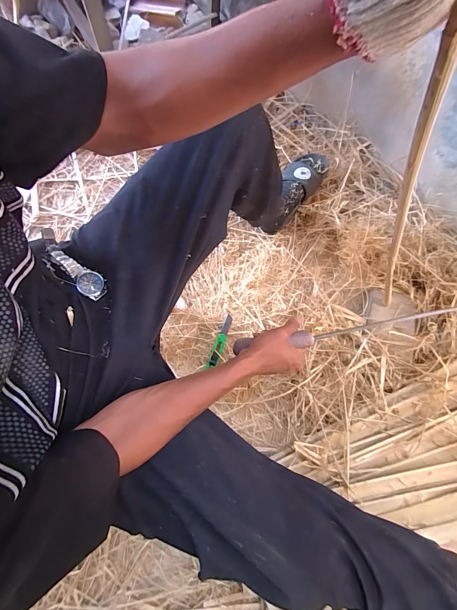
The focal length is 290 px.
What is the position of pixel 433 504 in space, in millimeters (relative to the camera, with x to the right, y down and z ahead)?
(357, 346, 553)

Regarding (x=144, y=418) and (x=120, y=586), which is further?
(x=120, y=586)

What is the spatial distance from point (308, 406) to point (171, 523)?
0.390 m

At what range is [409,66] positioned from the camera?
631 mm

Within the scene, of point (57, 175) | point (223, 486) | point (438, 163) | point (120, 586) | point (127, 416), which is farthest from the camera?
point (57, 175)

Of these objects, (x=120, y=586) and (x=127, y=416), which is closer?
(x=127, y=416)

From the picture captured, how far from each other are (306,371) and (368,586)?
1.114 feet

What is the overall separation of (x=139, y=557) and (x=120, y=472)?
0.416m

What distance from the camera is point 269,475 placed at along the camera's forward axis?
1.498 ft

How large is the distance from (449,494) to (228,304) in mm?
551

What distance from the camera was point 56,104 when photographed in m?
0.213

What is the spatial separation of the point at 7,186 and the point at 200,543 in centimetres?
45.3

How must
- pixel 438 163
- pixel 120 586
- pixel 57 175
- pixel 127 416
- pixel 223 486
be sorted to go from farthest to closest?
pixel 57 175
pixel 438 163
pixel 120 586
pixel 223 486
pixel 127 416

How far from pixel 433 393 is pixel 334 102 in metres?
0.907

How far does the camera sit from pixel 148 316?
409mm

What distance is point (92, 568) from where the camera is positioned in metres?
0.614

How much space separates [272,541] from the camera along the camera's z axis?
1.248ft

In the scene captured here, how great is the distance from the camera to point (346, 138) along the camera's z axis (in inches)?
33.85

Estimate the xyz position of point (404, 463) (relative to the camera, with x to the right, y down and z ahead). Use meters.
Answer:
(0.325, 0.290, 0.578)

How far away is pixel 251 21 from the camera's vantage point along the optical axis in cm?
17.9

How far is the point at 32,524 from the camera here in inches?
9.07

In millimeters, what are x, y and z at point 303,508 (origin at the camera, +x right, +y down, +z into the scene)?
(103, 282, 434)

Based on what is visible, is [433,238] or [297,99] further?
[297,99]
